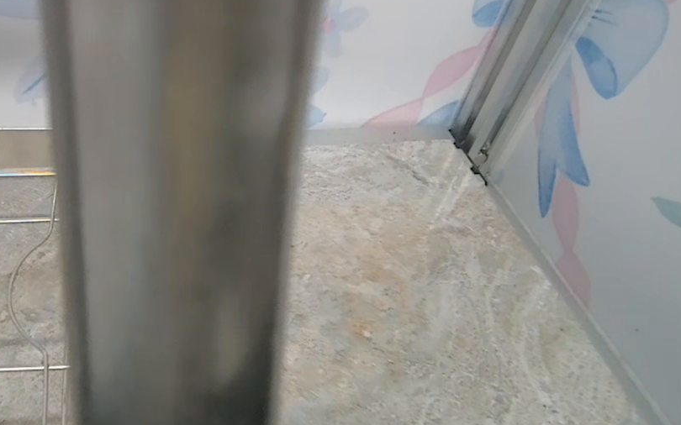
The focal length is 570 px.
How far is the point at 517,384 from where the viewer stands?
1.112 ft

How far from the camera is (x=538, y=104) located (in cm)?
49.4

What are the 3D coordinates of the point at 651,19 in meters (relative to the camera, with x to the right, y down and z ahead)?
(0.177, -0.108, 0.417)

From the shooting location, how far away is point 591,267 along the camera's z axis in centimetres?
45.8

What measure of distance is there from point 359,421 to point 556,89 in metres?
0.30

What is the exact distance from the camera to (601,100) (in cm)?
44.8

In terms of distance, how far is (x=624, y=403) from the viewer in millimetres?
350

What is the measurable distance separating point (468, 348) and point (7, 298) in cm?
26.0

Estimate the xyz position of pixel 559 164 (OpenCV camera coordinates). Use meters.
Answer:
(0.149, -0.032, 0.479)

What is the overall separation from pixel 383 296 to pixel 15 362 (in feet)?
0.70

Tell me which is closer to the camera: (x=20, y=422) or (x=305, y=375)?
(x=20, y=422)

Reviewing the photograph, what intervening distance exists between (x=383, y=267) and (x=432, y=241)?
1.77 inches

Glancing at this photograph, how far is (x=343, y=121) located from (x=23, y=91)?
255 millimetres

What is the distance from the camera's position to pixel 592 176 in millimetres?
456

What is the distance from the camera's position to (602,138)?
447 mm

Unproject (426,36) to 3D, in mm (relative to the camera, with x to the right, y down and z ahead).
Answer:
(57, -123, 465)

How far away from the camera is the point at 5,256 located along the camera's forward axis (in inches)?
11.47

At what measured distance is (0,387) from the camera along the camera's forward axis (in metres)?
0.24

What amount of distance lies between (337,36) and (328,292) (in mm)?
190
